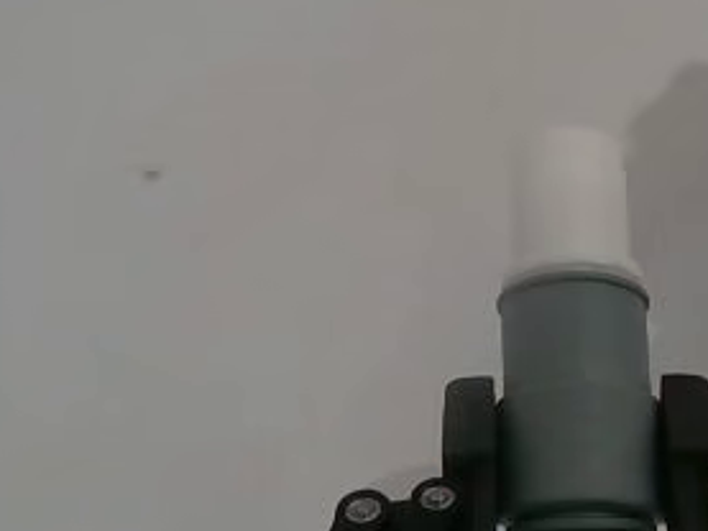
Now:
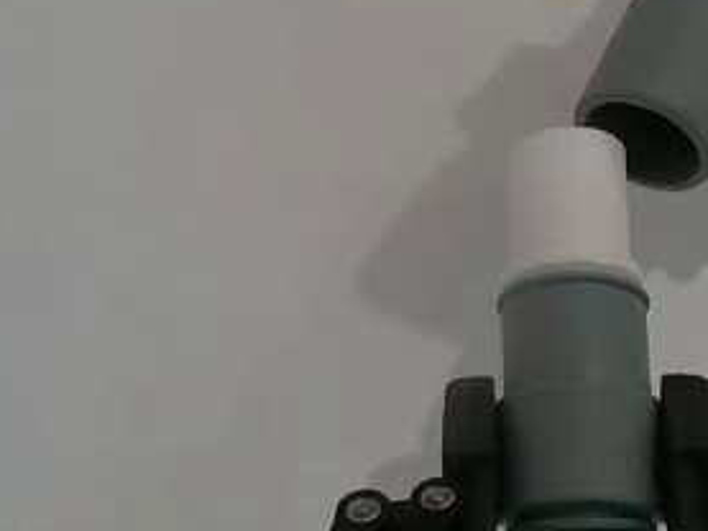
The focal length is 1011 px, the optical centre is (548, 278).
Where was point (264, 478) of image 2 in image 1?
hidden
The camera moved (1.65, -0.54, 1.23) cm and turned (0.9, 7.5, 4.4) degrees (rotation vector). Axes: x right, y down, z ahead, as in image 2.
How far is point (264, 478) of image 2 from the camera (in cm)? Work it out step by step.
In image 1: hidden, so can't triangulate
Depth ≈ 23.8 cm
